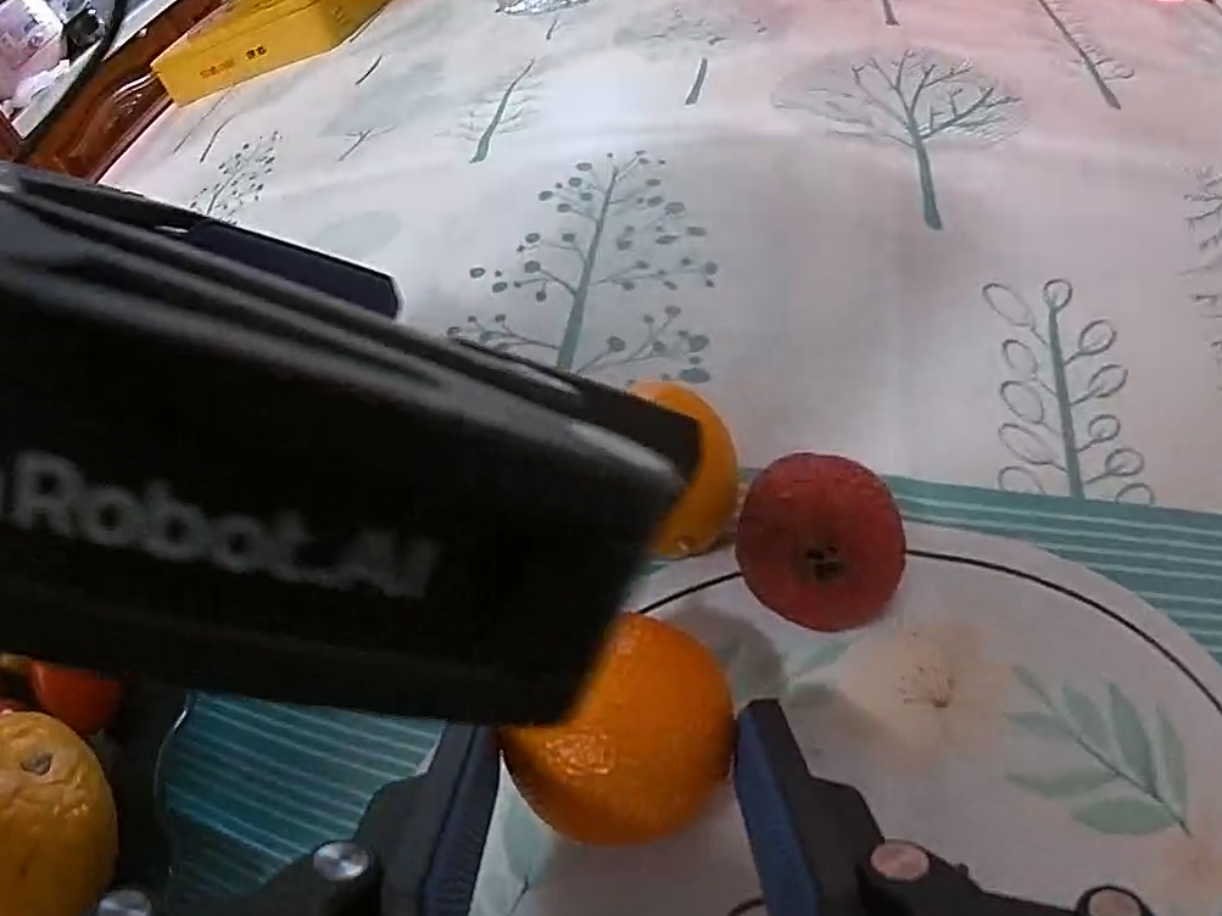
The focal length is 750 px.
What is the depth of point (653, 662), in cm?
11.3
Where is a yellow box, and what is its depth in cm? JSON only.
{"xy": [303, 14], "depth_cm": 37.7}
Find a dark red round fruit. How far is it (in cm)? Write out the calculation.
Position in the image: (818, 541)
Edge pixels: (739, 514), (903, 569)
Apparent size = sqrt((903 - 739)**2 + (569 - 514)**2) = 173 px
True size ~ 3.1 cm
Depth = focal length * true size / apparent size = 750 * 3.1 / 173 = 13.4 cm
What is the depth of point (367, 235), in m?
0.25
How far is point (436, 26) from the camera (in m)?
0.37
